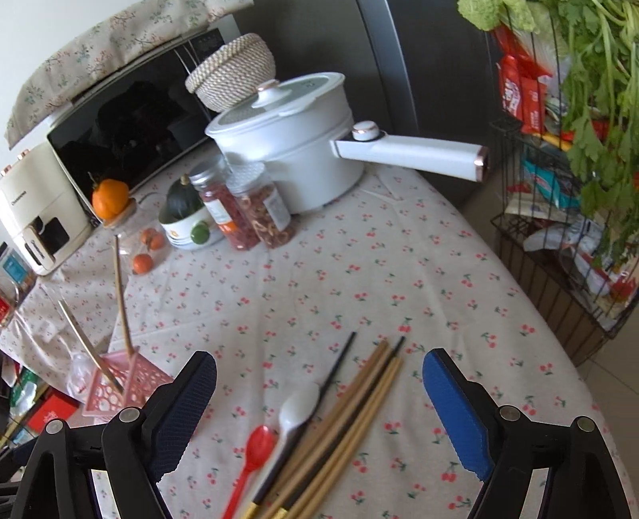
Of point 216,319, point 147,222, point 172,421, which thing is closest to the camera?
point 172,421

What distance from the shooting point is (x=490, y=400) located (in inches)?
2.94

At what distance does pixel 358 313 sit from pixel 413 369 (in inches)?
3.65

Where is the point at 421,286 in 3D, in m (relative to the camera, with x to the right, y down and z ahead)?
(0.113, 0.020, 0.319)

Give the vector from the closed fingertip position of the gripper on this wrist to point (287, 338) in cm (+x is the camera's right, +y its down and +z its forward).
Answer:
(-3.9, 4.3, 20.1)

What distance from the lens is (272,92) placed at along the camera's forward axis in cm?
39.9

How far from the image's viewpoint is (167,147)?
57.2cm

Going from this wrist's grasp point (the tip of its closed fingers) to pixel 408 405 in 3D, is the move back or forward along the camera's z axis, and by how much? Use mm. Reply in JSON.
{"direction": "forward", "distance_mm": 104}

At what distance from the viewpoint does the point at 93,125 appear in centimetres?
42.8

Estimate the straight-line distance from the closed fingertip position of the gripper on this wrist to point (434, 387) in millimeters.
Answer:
52

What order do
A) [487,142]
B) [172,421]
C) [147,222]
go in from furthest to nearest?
[487,142]
[147,222]
[172,421]

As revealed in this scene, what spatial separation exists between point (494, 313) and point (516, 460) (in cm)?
24.4

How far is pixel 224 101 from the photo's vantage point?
453 millimetres

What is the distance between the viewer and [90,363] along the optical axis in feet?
1.85

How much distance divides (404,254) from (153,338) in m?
0.38

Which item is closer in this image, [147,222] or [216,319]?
[216,319]

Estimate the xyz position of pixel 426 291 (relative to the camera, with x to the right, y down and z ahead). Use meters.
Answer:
(0.116, 0.025, 0.312)

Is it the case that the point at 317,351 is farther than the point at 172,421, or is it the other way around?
the point at 317,351

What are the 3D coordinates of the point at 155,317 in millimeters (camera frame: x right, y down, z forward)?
(-270, 79, 424)

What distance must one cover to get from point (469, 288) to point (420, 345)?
3.40 inches

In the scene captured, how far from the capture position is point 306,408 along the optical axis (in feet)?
0.82

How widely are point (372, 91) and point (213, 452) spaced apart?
697 millimetres

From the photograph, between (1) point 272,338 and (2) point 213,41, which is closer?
(1) point 272,338

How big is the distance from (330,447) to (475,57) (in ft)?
3.00

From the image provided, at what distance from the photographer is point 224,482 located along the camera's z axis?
224 mm

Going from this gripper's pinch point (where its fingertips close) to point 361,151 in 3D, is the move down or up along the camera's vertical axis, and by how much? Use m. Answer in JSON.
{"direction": "up", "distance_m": 0.194}

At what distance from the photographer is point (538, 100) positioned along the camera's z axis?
240mm
